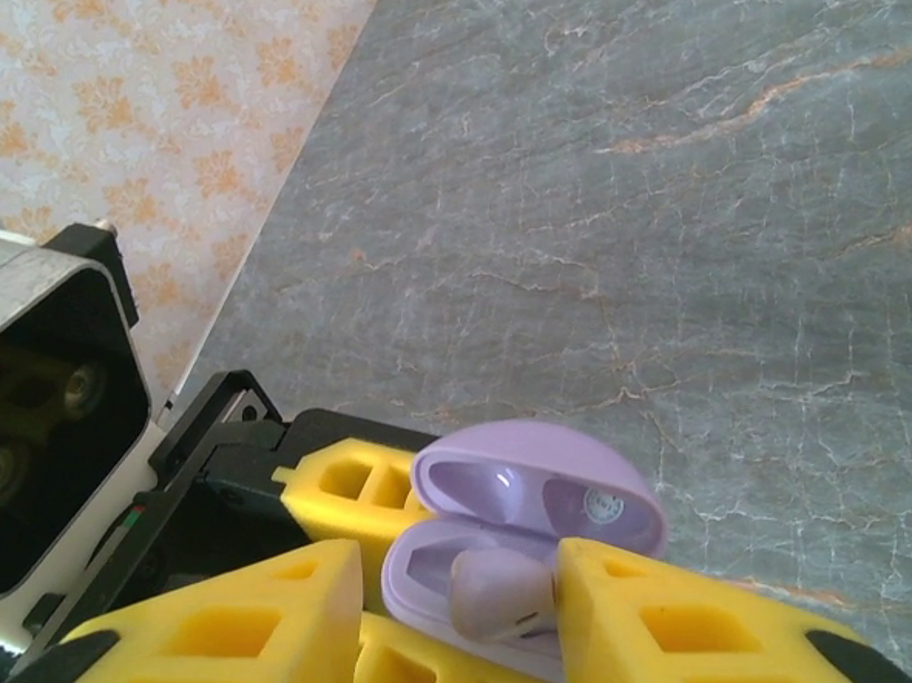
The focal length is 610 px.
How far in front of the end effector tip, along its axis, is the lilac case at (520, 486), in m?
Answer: 0.019 metres
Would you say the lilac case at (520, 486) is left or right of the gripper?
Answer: right
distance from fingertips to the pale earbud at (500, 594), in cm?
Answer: 0.8 centimetres
